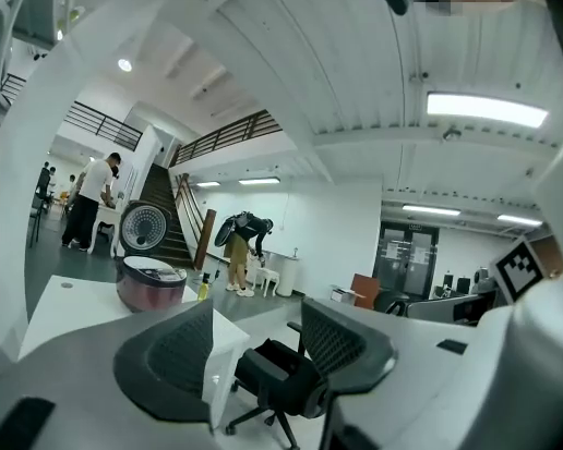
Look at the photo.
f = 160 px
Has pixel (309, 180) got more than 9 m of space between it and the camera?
No
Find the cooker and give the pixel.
(151, 283)
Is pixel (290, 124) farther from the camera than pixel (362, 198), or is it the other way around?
Pixel (362, 198) is deeper.
